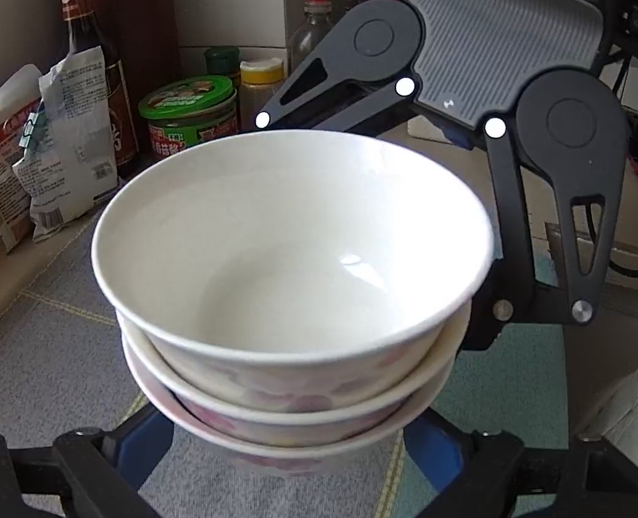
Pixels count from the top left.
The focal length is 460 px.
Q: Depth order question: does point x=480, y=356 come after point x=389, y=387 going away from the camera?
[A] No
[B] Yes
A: [B]
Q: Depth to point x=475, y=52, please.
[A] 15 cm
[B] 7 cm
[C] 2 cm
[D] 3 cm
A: [A]
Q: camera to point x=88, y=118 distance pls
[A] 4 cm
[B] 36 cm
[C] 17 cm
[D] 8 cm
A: [B]
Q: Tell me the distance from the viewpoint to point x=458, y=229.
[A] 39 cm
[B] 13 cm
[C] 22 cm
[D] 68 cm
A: [B]
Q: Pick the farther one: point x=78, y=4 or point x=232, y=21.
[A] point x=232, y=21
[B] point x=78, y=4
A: [A]
